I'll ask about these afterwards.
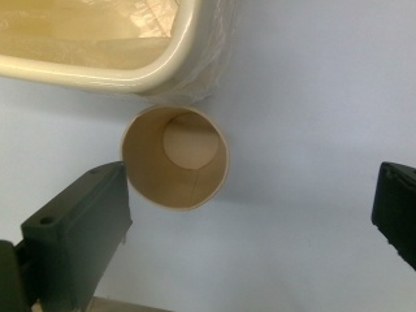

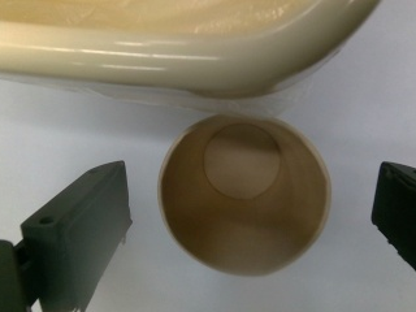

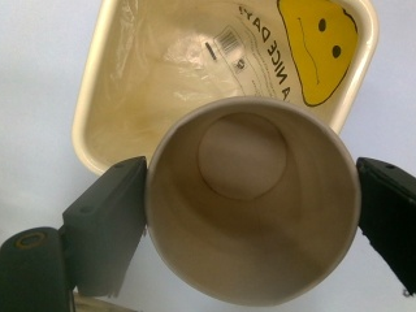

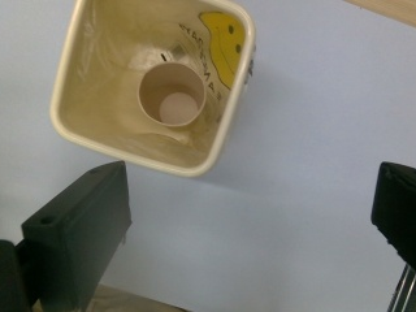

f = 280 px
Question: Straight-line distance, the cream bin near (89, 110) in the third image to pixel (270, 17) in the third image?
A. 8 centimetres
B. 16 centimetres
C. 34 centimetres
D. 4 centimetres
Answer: B

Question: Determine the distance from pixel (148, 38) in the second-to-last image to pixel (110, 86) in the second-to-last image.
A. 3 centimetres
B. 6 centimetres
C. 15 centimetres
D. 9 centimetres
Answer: B

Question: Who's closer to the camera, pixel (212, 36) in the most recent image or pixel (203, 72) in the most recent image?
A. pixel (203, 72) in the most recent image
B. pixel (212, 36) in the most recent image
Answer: B

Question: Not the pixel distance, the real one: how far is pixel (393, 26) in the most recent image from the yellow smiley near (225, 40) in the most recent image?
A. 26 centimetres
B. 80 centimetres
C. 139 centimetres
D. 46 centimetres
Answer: A

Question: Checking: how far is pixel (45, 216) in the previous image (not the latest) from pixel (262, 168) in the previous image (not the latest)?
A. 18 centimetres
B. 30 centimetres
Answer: B

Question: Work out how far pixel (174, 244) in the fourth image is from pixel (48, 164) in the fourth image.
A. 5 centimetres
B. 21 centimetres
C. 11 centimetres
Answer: B

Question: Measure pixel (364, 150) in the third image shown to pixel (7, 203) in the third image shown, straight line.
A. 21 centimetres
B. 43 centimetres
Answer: B

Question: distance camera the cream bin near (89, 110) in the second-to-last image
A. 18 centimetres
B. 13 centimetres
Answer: A

